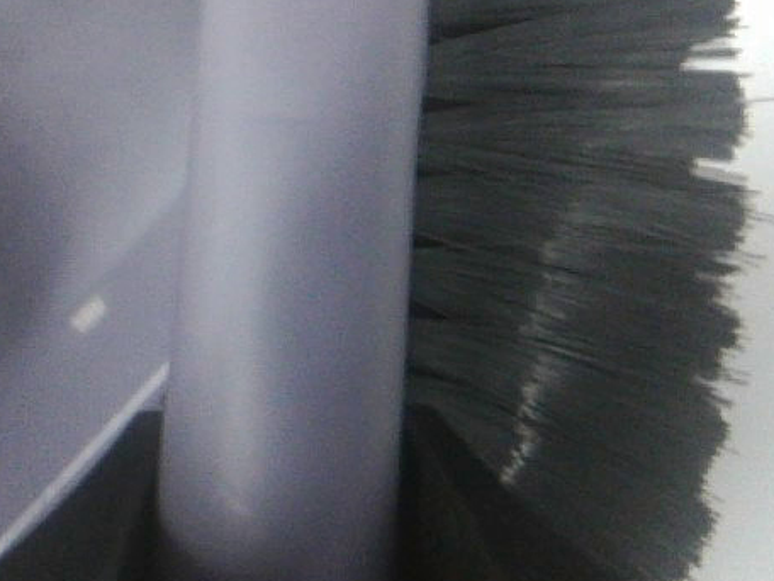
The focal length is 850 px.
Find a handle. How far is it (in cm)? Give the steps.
Location: (287, 298)
Endpoints: (182, 272), (409, 287)
Size in the image = sqrt((409 - 182)**2 + (287 - 272)**2) = 227 px
True size ~ 2.7 cm
Depth = focal length * true size / size in the image = 850 * 2.7 / 227 = 10.1 cm
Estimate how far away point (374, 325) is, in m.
0.10
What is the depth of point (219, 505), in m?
0.09
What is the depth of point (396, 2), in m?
0.10
